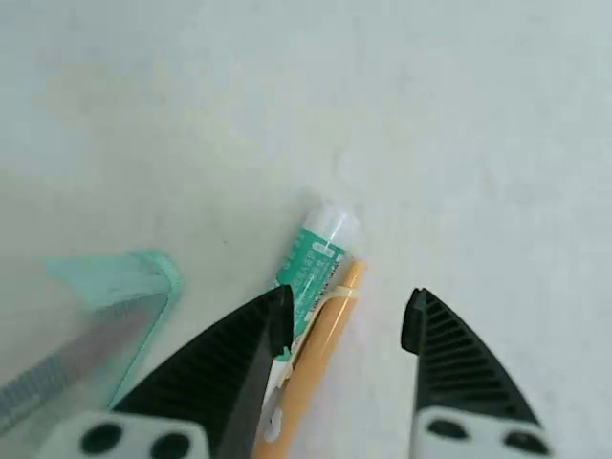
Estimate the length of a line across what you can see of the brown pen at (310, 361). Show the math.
True size: about 1.2 cm
Opposite edges: (296, 355), (324, 367)
Size in the image = sqrt((324 - 296)^2 + (367 - 355)^2) = 30 px
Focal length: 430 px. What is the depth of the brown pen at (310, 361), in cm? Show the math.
Depth = focal length * true size / size in the image = 430 * 1.2 / 30 = 17.2 cm
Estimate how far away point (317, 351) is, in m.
0.169
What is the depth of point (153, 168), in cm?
19.1
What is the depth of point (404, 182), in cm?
18.1
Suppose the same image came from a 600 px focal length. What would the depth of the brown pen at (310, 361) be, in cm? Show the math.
Depth = focal length * true size / size in the image = 600 * 1.2 / 30 = 24.0 cm
